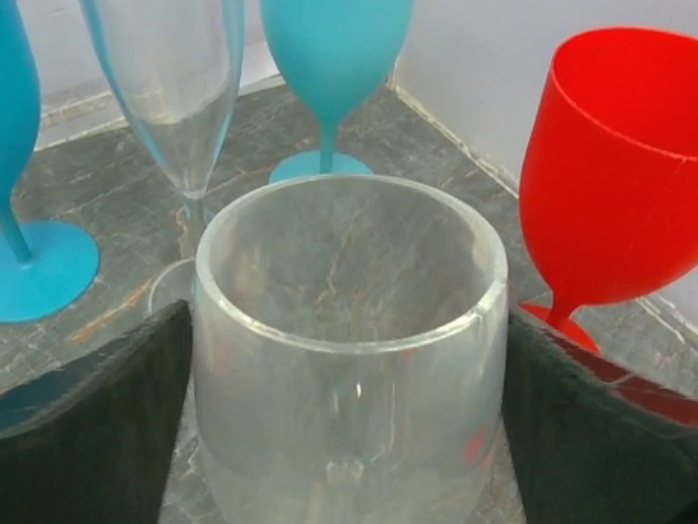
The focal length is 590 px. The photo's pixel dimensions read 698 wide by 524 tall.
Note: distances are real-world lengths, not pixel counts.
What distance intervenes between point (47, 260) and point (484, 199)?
27.4cm

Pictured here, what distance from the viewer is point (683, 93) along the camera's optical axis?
0.751 feet

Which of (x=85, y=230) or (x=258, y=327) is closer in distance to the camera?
(x=258, y=327)

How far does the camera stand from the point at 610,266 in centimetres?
21.2

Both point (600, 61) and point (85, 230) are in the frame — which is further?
point (85, 230)

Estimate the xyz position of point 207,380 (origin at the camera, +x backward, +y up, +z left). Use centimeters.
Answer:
(-12.0, -2.4, 2.9)

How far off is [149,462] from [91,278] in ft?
0.771

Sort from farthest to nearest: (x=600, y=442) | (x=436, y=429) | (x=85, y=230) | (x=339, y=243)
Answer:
1. (x=85, y=230)
2. (x=339, y=243)
3. (x=436, y=429)
4. (x=600, y=442)

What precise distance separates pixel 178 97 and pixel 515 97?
31.1 cm

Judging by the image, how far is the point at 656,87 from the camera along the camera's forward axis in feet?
0.764

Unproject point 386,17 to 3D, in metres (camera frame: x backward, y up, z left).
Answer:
(-0.278, 0.116, -0.018)

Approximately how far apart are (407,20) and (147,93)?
15.0cm

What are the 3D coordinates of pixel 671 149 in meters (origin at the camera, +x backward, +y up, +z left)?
(-0.242, 0.046, -0.133)

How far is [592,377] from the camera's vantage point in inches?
3.80

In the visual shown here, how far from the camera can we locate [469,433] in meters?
0.120

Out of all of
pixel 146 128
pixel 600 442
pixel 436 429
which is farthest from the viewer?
pixel 146 128

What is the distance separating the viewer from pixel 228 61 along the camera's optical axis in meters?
0.208

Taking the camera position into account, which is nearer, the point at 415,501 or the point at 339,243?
the point at 415,501

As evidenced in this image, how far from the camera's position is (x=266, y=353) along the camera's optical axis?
0.342 ft

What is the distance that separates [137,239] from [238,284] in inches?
9.23

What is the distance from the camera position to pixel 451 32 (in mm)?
475

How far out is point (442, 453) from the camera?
118 millimetres

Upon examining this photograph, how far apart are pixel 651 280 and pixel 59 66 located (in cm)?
37.6
